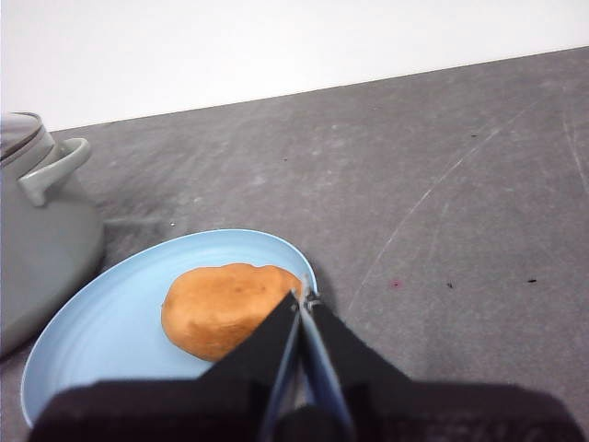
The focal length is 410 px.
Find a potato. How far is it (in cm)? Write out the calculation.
Location: (225, 309)
Endpoints: (171, 341), (264, 266)
Size in the image = √((264 − 171)² + (341 − 266)²) = 119 px
Real size ≈ 7.3 cm
Distance = focal length × real size ÷ size in the image = 410 × 7.3 ÷ 119 = 25.2 cm
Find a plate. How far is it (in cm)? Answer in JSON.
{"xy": [101, 322], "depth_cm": 32.2}
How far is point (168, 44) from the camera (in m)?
0.751
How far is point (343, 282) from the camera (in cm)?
31.7
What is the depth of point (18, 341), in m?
0.308
